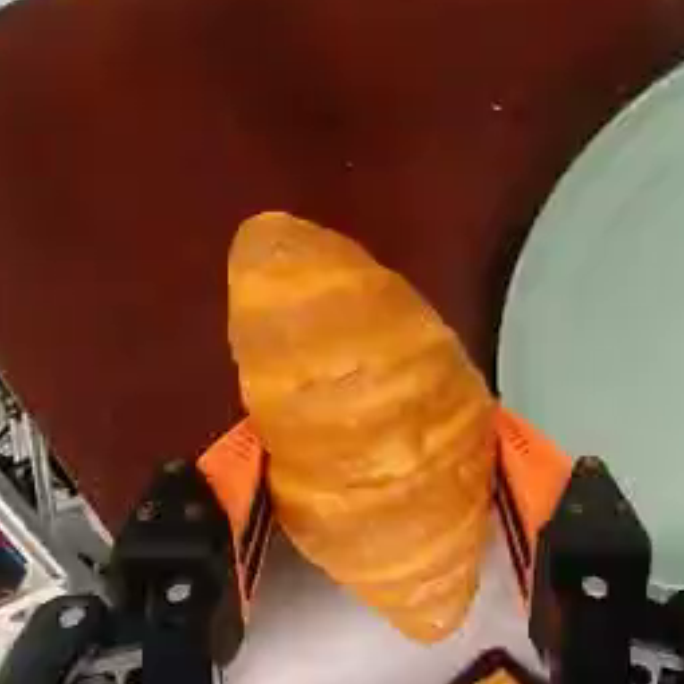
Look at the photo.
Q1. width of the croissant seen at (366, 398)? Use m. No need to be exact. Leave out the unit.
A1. 0.06

